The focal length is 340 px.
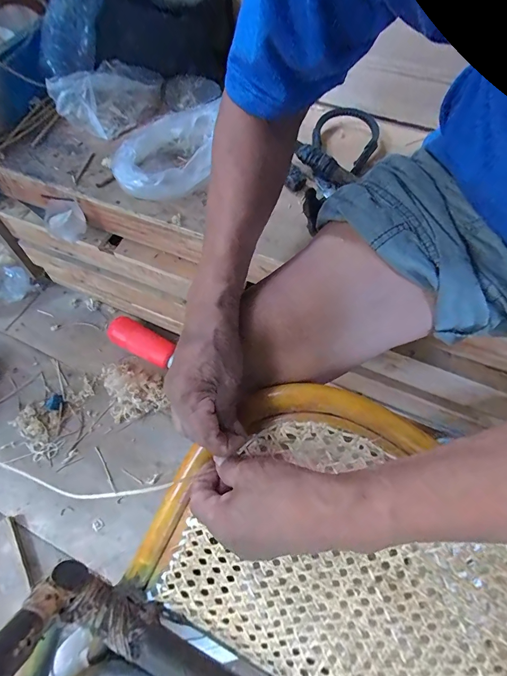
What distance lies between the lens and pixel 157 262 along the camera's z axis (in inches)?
19.22

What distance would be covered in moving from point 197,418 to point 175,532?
0.153 metres

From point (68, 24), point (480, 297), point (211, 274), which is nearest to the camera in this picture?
point (211, 274)

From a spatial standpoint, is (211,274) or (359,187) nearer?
(211,274)

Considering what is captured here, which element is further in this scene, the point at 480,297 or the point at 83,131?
the point at 83,131

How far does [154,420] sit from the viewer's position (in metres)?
0.605

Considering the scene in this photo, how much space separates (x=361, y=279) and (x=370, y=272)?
1.1 cm

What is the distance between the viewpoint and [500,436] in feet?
0.703

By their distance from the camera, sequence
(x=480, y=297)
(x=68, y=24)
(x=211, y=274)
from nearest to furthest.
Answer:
(x=211, y=274)
(x=480, y=297)
(x=68, y=24)

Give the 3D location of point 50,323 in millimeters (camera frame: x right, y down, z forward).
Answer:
(-420, -33, 668)

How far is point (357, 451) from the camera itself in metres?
0.309

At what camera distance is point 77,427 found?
0.594m

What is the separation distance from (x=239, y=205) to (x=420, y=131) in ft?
1.483

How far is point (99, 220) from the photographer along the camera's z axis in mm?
480

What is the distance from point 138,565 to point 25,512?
12.34 inches

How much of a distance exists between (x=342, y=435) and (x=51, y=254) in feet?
1.826

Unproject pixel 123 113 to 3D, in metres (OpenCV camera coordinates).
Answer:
(-0.208, -0.359, 0.506)

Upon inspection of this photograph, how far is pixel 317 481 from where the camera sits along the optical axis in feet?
0.752

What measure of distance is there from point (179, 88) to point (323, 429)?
0.578 m

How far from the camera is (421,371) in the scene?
1.539 ft

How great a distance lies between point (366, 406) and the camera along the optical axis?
0.317m

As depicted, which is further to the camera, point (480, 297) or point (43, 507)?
point (43, 507)

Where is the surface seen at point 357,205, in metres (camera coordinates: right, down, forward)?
(0.099, -0.130, 0.330)
